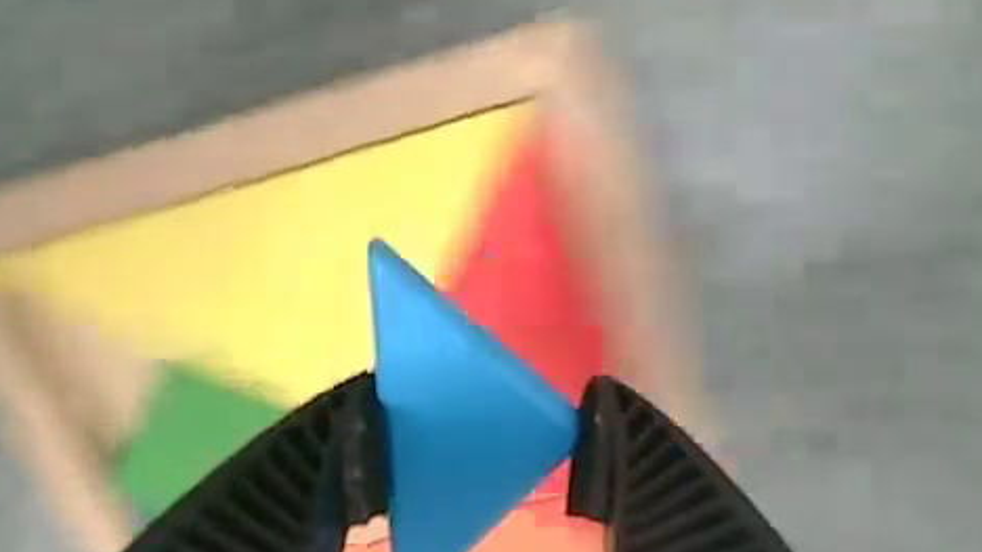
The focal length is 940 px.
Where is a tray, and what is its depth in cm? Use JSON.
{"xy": [236, 143], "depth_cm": 15.4}
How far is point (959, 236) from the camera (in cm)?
17.9
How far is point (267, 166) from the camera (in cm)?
15.6
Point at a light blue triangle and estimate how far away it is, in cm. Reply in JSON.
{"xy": [439, 345], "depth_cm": 11.8}
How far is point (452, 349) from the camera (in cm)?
11.8
